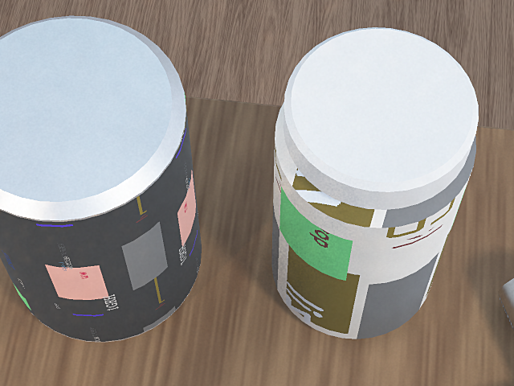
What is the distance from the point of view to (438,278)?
423mm

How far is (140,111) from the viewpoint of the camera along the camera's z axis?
0.329m

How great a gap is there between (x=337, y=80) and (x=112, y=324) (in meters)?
0.131

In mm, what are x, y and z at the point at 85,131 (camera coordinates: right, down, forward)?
(-51, -18, 326)

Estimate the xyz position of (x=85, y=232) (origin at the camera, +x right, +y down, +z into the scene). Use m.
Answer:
(-0.051, 0.012, 0.325)

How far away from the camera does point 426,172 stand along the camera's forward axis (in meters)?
0.308

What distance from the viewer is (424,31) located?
1.289 metres

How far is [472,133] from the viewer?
31.5 cm

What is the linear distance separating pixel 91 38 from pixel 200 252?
108mm

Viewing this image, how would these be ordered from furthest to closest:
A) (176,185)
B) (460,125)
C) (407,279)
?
1. (407,279)
2. (176,185)
3. (460,125)

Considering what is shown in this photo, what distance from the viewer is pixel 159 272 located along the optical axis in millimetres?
373

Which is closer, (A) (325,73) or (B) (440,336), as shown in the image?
(A) (325,73)

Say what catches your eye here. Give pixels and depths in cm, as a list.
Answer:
- jar (369, 178): 30.7 cm

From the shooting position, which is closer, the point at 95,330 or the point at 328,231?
the point at 328,231

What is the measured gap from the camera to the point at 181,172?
1.123 ft

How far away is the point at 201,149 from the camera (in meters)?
0.450

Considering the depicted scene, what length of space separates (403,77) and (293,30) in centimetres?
98.0

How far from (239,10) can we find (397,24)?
19.0 centimetres
